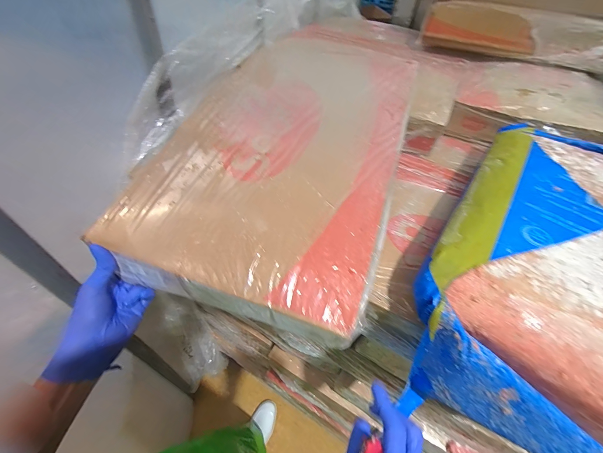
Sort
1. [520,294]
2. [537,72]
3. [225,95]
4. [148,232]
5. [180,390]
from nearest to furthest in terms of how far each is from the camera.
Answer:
[520,294] < [148,232] < [225,95] < [537,72] < [180,390]

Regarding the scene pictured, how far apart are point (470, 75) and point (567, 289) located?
71.1 centimetres

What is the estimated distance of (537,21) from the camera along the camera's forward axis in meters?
0.762

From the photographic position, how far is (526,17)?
76.8 centimetres

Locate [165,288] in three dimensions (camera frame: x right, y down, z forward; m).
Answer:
(-0.198, 0.090, 0.384)

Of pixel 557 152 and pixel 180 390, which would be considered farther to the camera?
pixel 180 390

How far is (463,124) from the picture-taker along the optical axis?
746 millimetres

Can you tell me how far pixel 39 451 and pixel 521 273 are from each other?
60.6 centimetres

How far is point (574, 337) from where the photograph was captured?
282mm

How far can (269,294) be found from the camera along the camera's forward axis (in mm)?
315

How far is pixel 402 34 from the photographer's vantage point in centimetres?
106.9

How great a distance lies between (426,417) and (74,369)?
628 mm

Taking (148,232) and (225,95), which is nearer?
(148,232)

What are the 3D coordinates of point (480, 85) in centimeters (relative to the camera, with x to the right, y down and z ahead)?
(49.0, -38.6, 73.1)

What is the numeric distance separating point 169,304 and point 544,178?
98.8 centimetres

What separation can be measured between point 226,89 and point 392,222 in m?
0.427

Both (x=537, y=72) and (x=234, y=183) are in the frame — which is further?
(x=537, y=72)

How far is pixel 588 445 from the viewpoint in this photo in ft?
0.971

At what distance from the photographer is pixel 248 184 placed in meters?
0.389

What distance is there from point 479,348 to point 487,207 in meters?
0.212

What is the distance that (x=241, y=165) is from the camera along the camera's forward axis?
16.18 inches

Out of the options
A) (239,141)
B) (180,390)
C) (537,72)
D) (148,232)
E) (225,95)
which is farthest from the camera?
(180,390)

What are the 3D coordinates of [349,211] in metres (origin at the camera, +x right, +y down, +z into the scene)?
(0.066, -0.021, 0.370)
